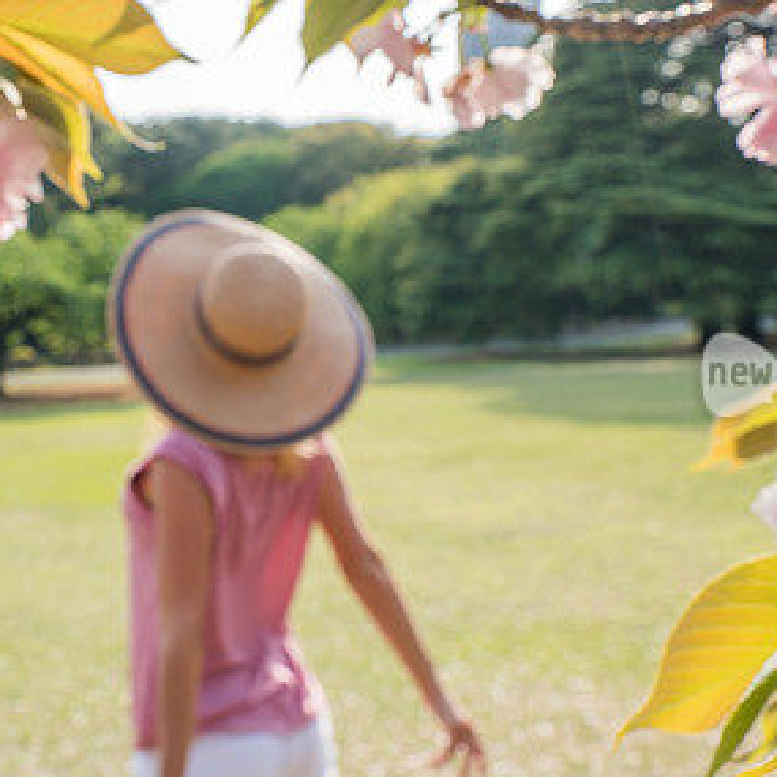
Question: What distance is the young woman from the camera at? Answer in a sentence.
Answer: It's 1.88 metres away.

Question: What's the depth of the straw hat in this frame? Answer in a sentence.
Answer: The camera is 1.96 metres from the straw hat.

Question: I'm wondering how far point <276, 309> is from the young woman at <233, 612>. Tell me briefly.
Answer: Around 0.48 metres, point to point.

Question: Depth estimate for point <271, 339>, please. Tell me briefly.
Answer: 1.98 metres from the camera.

Question: Looking at this photo, what's the depth of point <257, 527>? Tell me briefly.
Answer: 1.91 metres or so.

Question: Let me know the depth of point <276, 309>. Answer in a sentence.
Answer: It's about 1.97 metres away.

Question: Distance of point <143, 309> from the lens? Answer in a sentence.
Answer: The depth is 2.03 metres.

Question: I'd like to know the distance between point <143, 309> and the straw hat at <235, 331>. Answer in a sentence.
Answer: It comes to 0.17 metres.

